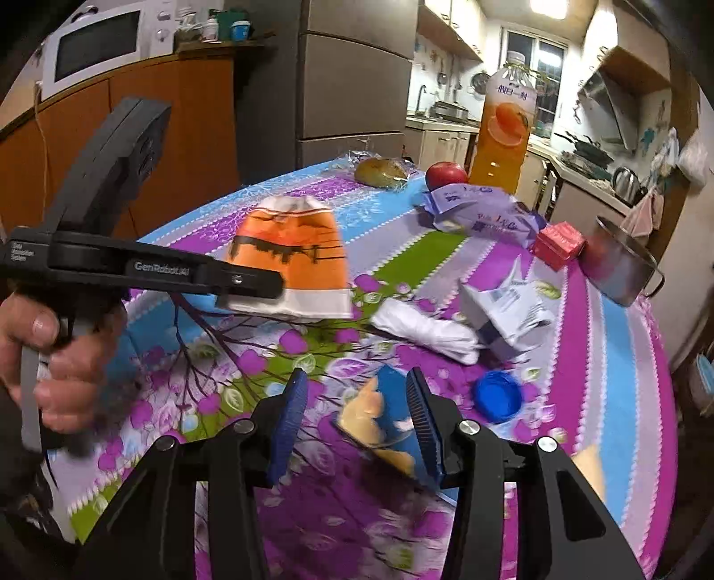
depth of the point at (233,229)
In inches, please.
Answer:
Roughly 13.0 in.
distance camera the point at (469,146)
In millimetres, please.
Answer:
That's 2264 mm.
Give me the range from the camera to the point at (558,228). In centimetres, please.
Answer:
It's 33.5 cm away.
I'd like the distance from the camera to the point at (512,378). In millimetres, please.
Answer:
It's 179 mm away.
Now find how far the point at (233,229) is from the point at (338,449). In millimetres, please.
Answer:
Roughly 303 mm.
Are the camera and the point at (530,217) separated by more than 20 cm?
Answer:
yes
